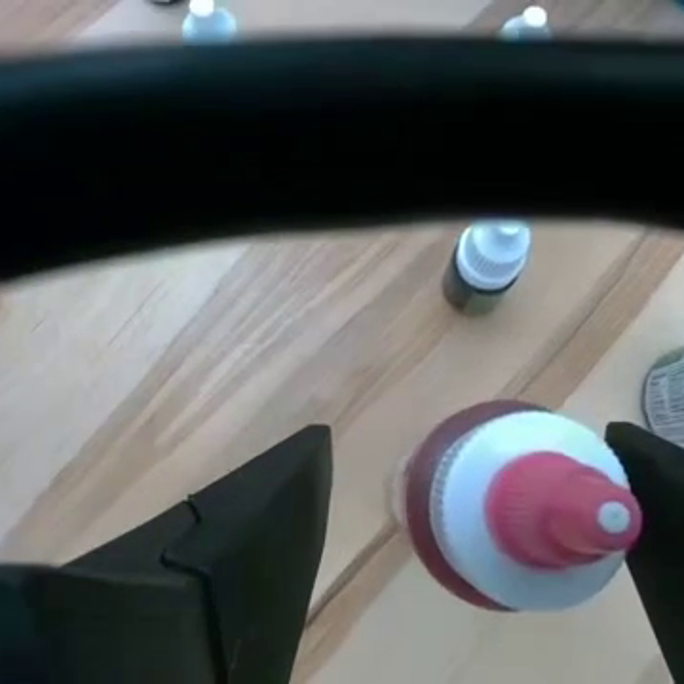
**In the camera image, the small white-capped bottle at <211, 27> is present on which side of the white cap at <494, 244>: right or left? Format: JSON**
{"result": "left"}

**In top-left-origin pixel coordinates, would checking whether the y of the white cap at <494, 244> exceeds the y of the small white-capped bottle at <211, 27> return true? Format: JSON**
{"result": "yes"}

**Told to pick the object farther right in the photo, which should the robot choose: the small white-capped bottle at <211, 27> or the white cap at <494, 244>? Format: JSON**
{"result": "the white cap"}

